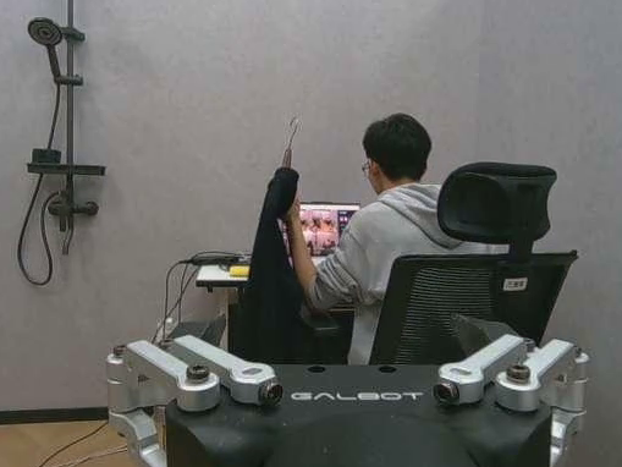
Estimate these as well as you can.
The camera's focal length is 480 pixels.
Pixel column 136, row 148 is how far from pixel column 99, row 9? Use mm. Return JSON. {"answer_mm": 595}
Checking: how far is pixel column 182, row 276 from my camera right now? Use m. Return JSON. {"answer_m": 2.137}
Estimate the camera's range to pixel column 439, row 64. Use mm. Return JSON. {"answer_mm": 2216}
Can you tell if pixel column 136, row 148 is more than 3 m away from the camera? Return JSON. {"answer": false}
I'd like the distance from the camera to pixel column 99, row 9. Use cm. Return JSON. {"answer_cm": 196.5}
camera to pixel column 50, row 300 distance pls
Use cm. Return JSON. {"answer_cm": 206.7}
